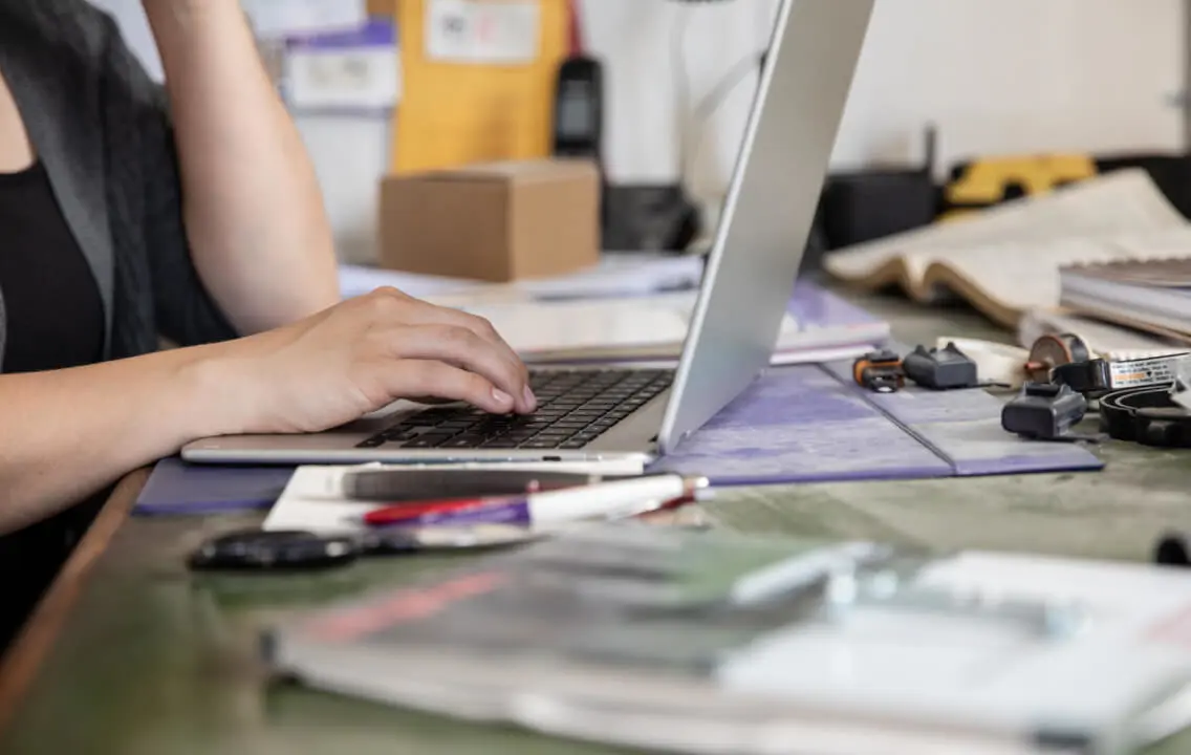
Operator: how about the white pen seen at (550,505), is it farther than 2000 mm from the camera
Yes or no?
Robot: no
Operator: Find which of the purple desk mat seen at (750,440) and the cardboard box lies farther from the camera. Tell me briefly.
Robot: The cardboard box.
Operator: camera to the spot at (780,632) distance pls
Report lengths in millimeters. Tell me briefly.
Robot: Close to 664 mm.
